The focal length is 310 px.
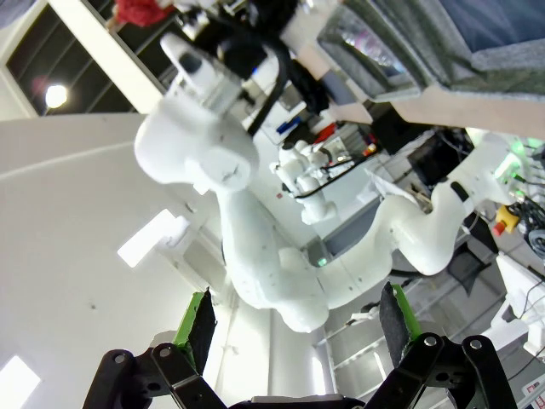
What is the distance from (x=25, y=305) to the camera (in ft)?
3.805

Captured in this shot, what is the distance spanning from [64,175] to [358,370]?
3.400m

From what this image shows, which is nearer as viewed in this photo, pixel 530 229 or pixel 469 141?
pixel 530 229

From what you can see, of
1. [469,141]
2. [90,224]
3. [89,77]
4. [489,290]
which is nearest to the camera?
[90,224]

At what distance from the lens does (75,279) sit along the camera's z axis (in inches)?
61.67

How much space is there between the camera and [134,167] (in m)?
2.996

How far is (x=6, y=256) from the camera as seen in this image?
1.206m

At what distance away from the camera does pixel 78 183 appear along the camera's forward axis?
6.864 feet

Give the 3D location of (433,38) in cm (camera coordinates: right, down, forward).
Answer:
(23.5, -25.0, 35.7)

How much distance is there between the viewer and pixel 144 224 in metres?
2.549

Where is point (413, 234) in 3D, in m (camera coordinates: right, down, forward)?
(0.329, 0.050, 0.669)

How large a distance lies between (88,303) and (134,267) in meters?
0.587

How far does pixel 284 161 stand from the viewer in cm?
153.8

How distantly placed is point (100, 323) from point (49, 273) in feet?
1.339

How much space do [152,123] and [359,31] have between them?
1.528 feet

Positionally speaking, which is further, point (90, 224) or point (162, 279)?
point (162, 279)

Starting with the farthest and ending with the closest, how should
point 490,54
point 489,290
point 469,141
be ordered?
1. point 489,290
2. point 469,141
3. point 490,54

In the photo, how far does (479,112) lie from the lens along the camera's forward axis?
0.442m

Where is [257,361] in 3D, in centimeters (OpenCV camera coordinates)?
(-11.4, 129.8, 252.5)

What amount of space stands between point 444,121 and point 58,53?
7241 millimetres

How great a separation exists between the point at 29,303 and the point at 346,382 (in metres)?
3.145

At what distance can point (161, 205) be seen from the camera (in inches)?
118.18
